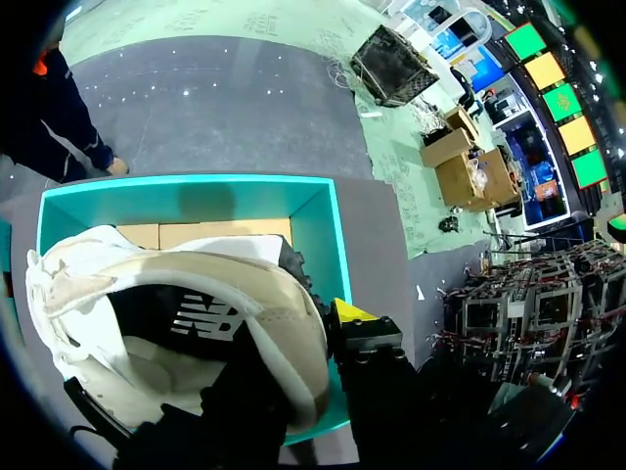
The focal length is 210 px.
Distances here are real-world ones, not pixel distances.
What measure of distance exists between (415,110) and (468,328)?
8.635ft

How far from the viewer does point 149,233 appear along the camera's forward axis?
232 millimetres

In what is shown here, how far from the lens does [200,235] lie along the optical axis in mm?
270

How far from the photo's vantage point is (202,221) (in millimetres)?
272

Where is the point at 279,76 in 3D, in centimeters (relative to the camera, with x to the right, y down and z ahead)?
(-31.8, -122.8, 137.9)

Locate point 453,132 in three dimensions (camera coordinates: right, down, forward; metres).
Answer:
(1.337, -0.913, 1.578)

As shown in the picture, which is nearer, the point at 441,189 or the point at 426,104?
the point at 441,189

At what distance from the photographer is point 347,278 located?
209 mm

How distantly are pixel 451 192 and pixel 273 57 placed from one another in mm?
2255

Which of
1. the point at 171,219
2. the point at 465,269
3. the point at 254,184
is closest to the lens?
the point at 254,184

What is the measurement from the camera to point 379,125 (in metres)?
1.748

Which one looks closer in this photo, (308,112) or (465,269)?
(308,112)

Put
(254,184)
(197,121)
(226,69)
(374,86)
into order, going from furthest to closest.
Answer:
1. (374,86)
2. (226,69)
3. (197,121)
4. (254,184)

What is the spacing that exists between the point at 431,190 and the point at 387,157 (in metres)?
0.659

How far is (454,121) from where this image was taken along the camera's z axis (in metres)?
2.521

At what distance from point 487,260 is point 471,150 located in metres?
1.759

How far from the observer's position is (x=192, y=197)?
0.189 meters

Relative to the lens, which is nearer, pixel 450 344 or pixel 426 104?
pixel 450 344

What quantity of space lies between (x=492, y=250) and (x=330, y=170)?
10.731 feet

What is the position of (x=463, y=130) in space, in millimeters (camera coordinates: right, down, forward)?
(1396, -908, 1479)

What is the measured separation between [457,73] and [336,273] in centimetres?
610.4

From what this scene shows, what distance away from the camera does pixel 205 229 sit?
10.85 inches

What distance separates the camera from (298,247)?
310 mm
